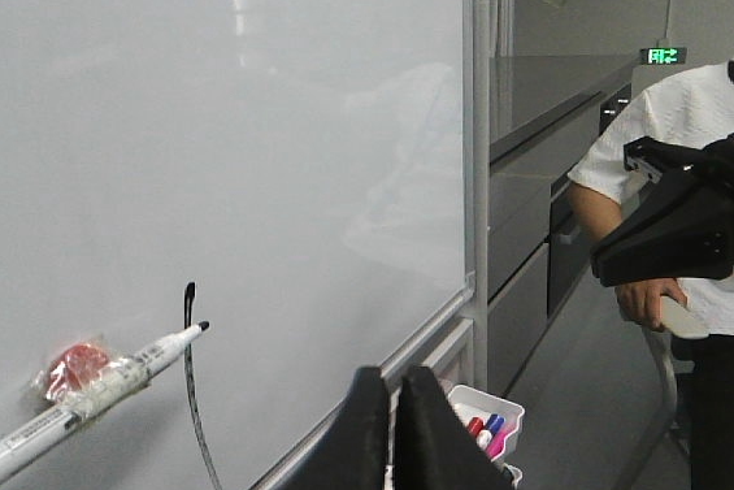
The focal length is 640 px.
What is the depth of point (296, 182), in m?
0.42
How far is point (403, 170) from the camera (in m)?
0.55
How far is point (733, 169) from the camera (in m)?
0.34
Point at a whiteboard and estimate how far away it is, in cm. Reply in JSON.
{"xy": [229, 118], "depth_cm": 35.9}
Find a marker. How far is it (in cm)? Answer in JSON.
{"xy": [127, 373], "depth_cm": 31.8}
